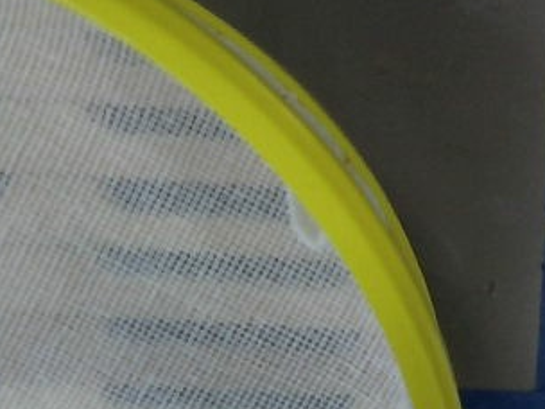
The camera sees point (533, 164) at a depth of 20.6 centimetres.
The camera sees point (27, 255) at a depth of 19.3 centimetres.
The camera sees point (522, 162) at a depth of 20.6 centimetres.
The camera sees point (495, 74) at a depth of 20.5 centimetres.
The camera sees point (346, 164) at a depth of 14.6 centimetres.
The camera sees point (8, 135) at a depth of 18.5 centimetres.
